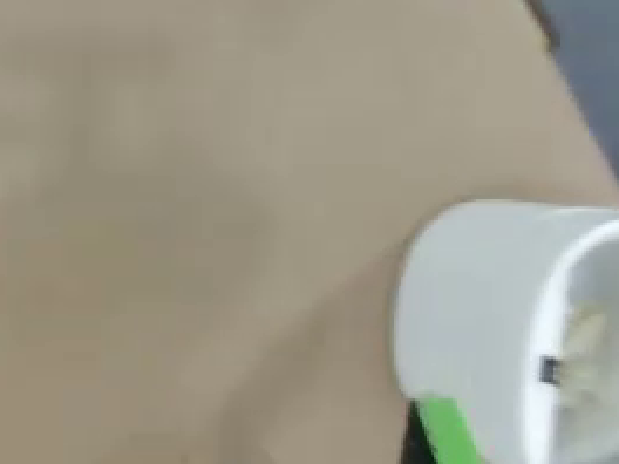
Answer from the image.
pixel (x=470, y=357) depth (from camera) ... 38.5 cm
pixel (x=580, y=441) camera depth ... 44.9 cm
closest to lens, pixel (x=538, y=453) or pixel (x=296, y=155) ... Pixel (x=538, y=453)
